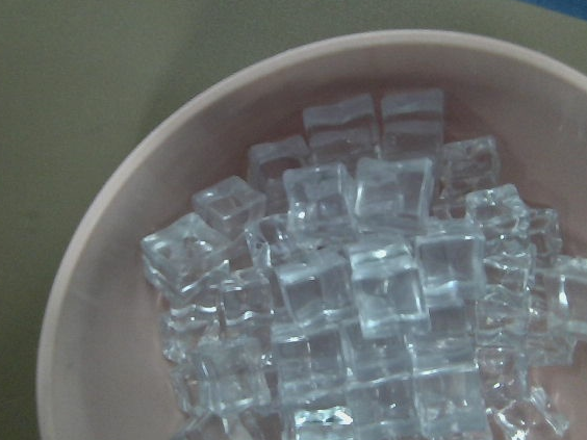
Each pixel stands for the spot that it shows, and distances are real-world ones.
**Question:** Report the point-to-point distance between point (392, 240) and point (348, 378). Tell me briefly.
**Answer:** Approximately 2.1 inches.

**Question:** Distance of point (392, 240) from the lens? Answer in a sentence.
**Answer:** I'd say 6.6 inches.

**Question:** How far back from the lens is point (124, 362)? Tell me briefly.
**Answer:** Approximately 6.7 inches.

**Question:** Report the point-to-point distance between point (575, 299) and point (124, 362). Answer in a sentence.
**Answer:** I get 6.5 inches.

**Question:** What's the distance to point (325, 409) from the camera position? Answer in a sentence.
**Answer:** I'd say 7.0 inches.

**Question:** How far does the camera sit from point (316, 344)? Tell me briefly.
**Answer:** Approximately 6.8 inches.

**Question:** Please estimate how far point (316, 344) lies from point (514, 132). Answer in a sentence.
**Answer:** My estimate is 4.0 inches.

